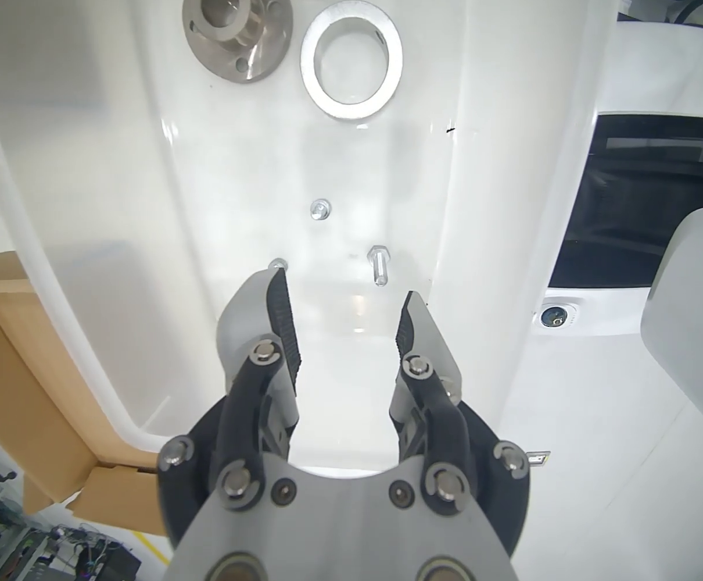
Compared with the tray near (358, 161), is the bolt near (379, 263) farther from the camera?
Yes.
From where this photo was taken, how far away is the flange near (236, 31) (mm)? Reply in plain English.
123 millimetres.
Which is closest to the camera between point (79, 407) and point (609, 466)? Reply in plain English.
The nearer one is point (79, 407).
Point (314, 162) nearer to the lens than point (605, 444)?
Yes.
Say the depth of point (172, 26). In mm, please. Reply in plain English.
Roughly 139 millimetres from the viewpoint.
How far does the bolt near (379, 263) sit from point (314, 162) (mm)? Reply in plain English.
The distance is about 76 millimetres.
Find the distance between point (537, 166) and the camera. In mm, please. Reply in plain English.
It's 162 millimetres away.
